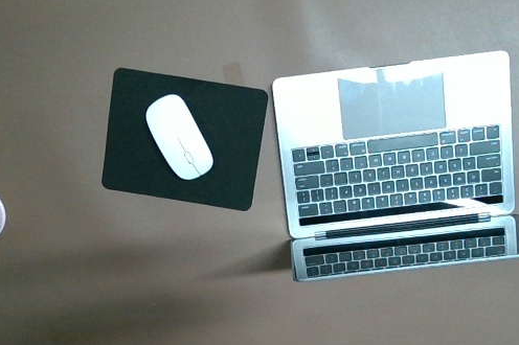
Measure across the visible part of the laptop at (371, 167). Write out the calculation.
True span ~ 30.1 cm
Edge pixels: (283, 179), (511, 150)
Apparent span = sqrt((511 - 283)**2 + (179 - 150)**2) = 230 px
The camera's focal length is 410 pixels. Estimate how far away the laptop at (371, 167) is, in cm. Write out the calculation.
Depth = focal length * true span / apparent span = 410 * 30.1 / 230 = 53.7 cm
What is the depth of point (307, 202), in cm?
54.2
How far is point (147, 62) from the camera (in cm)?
52.8
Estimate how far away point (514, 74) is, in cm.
51.8
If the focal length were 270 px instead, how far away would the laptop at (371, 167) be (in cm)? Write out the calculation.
Depth = focal length * true span / apparent span = 270 * 30.1 / 230 = 35.3 cm
